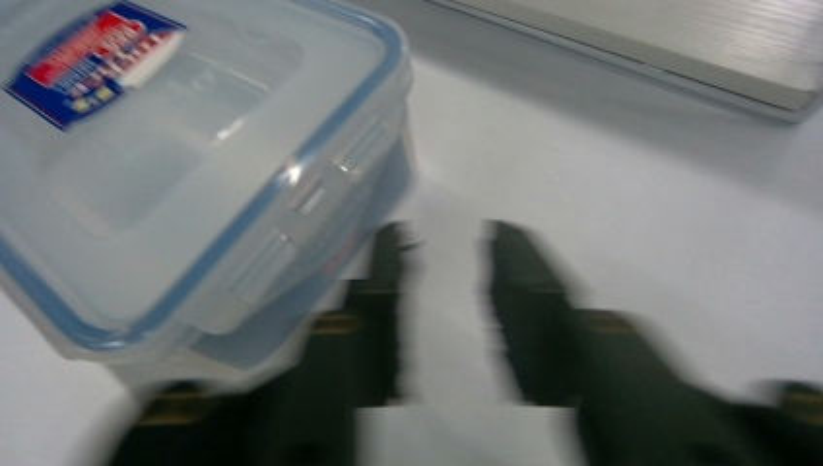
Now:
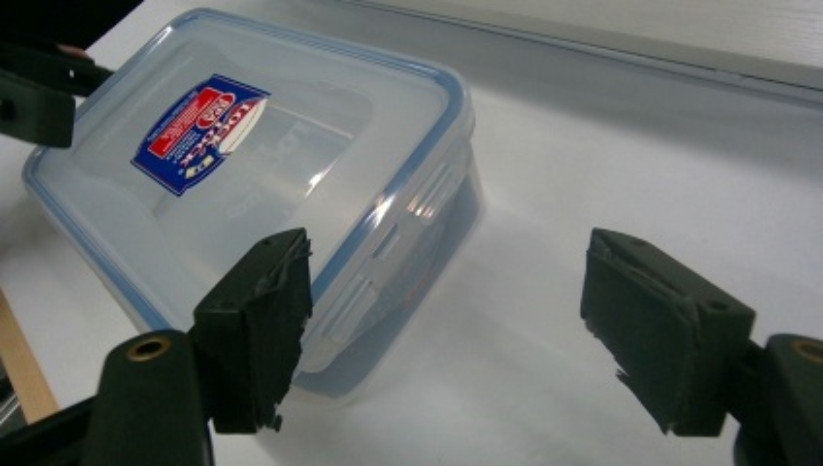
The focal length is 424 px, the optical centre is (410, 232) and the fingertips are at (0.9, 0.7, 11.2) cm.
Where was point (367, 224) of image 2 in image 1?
[286, 176]
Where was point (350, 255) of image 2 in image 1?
[265, 208]
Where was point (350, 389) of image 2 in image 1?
[260, 360]
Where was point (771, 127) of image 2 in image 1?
[686, 121]
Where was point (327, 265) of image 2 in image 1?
[239, 216]
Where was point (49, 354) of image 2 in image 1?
out of view
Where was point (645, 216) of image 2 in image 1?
[569, 195]
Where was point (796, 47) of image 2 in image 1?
[711, 49]
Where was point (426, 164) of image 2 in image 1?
[356, 116]
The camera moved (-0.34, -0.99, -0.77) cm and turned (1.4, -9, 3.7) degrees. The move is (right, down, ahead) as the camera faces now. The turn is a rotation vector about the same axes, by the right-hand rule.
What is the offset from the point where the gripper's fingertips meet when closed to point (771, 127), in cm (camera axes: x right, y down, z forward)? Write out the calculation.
Match in image 1: (686, 121)
Lens distortion: small
With the camera's turn undone = (686, 121) rotated by (-1.4, 9, -3.7) degrees = (781, 97)
Parallax in y = 97 - 127 = -30 px
Pixels from centre = 97 - 232 = -135 px
Depth = (focal length * move down - pixels from centre * move ahead) / parallax = (424 * (-0.99) - (-135) * (-0.77)) / (-30) = (-419.76 - 103.95) / (-30) = -523.71 / (-30) = 17.5 cm
Right of the camera ≈ 15.1 cm
Down from the camera ≈ -4.4 cm
Offset = (right, down, depth) - fingertips = (15.1, -4.4, 17.5) - (0.9, 0.7, 11.2) = (14.2, -5.1, 6.3) cm
Between the fingers? no
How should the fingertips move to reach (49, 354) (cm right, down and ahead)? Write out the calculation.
Match in image 1: out of view, so can't triangulate
Depth by eye ≈ 23.3 cm
Right of the camera ≈ -20.1 cm
Down from the camera ≈ 6.8 cm
Offset = (right, down, depth) - fingertips = (-20.1, 6.8, 23.3) - (0.9, 0.7, 11.2) = (-21.0, 6.1, 12.1) cm
Between the fingers? no
